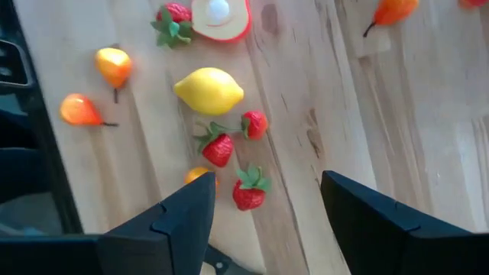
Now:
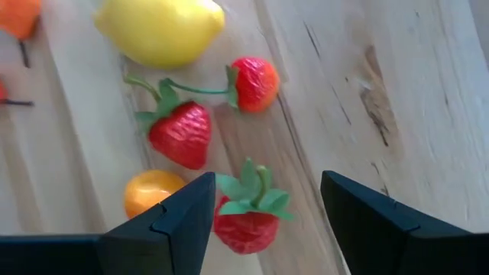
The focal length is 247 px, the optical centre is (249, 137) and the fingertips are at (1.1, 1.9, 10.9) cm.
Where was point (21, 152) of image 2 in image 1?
[108, 153]
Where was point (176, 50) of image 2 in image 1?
[218, 108]
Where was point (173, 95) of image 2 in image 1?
[216, 131]
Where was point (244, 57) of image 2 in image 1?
[251, 111]
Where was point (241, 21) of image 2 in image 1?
[249, 89]
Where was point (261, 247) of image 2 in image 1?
[255, 206]
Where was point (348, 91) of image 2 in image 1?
[301, 130]
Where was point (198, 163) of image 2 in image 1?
[224, 164]
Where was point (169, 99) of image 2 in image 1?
[214, 133]
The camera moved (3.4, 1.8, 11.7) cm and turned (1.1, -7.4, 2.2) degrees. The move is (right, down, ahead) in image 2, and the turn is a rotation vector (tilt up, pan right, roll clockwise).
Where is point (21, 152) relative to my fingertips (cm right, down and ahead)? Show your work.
In image 1: (108, 153)
Lens distortion: small
Corrected for the turn = (108, 153) rotated by (-1.1, 7.4, -2.2) degrees = (148, 161)
Disparity in x = 148 - 21 = 127 px
Pixels from centre = 148 - 249 = -101 px
Depth = (focal length × move right - pixels from centre × move ahead) / disparity = (247 × 3.4 - (-101) × 11.7) / 127 = (839.8 - (-1181.7)) / 127 = 2021.5 / 127 = 15.9 cm
Right of the camera ≈ -14.9 cm
Down from the camera ≈ 1.0 cm
Offset = (right, down, depth) - fingertips = (-14.9, 1.0, 15.9) - (1.1, 1.9, 10.9) = (-16.0, -0.9, 5.0) cm
Between the fingers? no
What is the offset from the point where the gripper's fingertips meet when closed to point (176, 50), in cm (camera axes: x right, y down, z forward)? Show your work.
In image 1: (218, 108)
Lens distortion: small
Corrected for the turn = (218, 108) rotated by (-1.1, 7.4, -2.2) degrees = (249, 114)
Disparity in x = 249 - 176 = 73 px
Pixels from centre = 249 - 249 = 0 px
Depth = (focal length × move right - pixels from centre × move ahead) / disparity = (247 × 3.4 - 0 × 11.7) / 73 = (839.8 - 0) / 73 = 839.8 / 73 = 11.5 cm
Right of the camera = (x - centre x) × depth / focal length = (176 - 249) × 11.5 / 247 = -3.4 cm
Down from the camera = (y - centre y) × depth / focal length = (50 - 137) × 11.5 / 247 = -4.1 cm
Offset = (right, down, depth) - fingertips = (-3.4, -4.1, 11.5) - (1.1, 1.9, 10.9) = (-4.5, -6.0, 0.6) cm
Between the fingers? no
